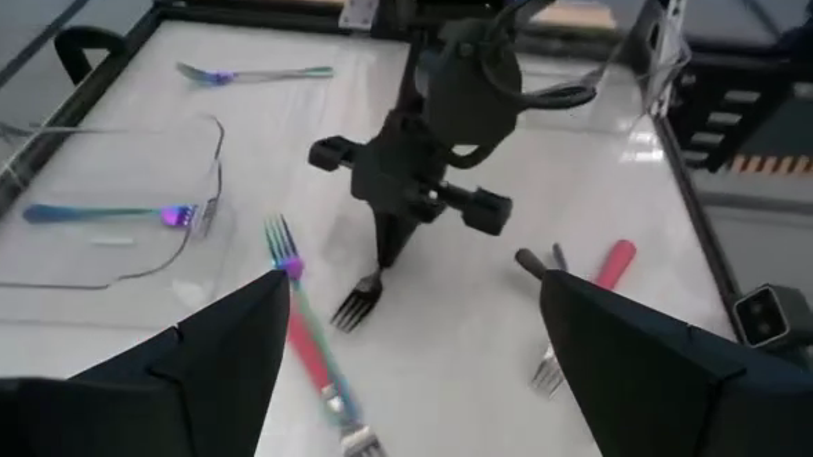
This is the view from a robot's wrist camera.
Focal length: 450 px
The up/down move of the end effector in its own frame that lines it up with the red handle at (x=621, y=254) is 0.15 meters down.
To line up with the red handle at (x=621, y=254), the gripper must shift right.
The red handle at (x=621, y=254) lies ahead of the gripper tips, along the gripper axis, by 0.34 meters.
